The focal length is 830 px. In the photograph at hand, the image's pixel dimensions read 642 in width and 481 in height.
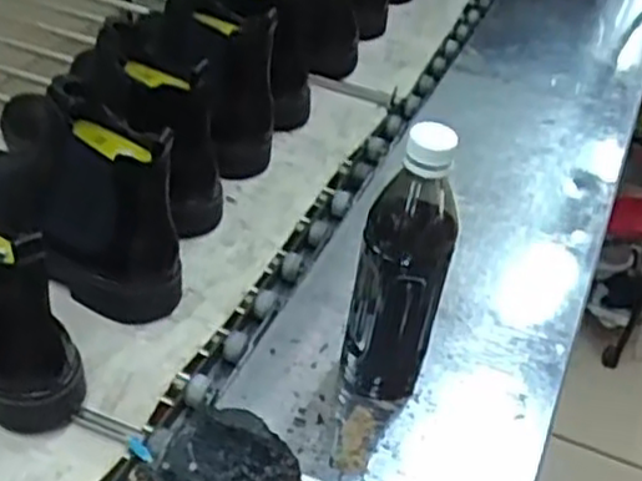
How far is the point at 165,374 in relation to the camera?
64.8 cm

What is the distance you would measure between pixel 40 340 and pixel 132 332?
117 millimetres

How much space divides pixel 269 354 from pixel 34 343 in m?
0.176

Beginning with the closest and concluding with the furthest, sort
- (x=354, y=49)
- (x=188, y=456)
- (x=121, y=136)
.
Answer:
(x=188, y=456), (x=121, y=136), (x=354, y=49)

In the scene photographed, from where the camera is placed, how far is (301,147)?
91.5cm

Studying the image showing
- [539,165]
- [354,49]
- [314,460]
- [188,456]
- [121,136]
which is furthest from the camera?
[354,49]

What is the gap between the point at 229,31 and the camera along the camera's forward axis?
80.1 centimetres

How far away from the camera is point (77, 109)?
65.0 centimetres

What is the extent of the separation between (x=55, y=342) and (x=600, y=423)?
4.043 feet

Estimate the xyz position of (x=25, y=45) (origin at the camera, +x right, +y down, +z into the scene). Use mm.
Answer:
(-374, -246, 1052)

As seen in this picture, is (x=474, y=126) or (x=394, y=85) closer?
(x=474, y=126)

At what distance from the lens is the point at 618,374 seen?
1.617 metres

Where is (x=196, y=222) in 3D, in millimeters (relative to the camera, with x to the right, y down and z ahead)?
(-114, -16, 757)

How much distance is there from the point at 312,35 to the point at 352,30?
0.316 feet

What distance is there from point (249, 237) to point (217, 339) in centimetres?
13.5

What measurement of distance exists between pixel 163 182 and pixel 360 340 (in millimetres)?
193

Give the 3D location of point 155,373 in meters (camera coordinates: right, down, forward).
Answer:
(-0.131, 0.104, 0.645)

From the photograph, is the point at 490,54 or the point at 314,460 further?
the point at 490,54

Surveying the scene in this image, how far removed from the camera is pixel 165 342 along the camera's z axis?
0.671 meters

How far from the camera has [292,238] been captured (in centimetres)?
77.7

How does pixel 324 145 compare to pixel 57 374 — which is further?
pixel 324 145

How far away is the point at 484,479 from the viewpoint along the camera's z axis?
1.877 ft

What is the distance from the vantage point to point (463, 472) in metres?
0.574
